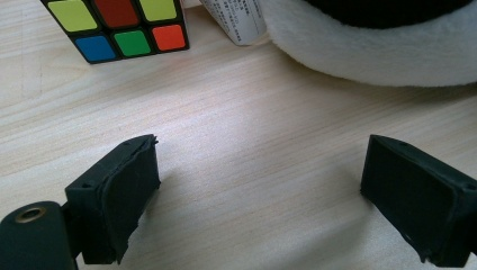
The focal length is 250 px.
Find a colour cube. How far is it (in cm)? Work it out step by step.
Position in the image: (116, 29)
Opposite edges: (64, 32), (186, 32)
Span in pixels = 186 − 64 = 122 px
Actual span ≈ 5.6 cm
Depth = focal length × actual span / span in pixels = 250 × 5.6 / 122 = 11.5 cm
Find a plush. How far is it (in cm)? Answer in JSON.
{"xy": [381, 42], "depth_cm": 7.5}
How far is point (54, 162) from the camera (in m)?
0.11
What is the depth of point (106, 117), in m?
0.12
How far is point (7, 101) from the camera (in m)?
0.12
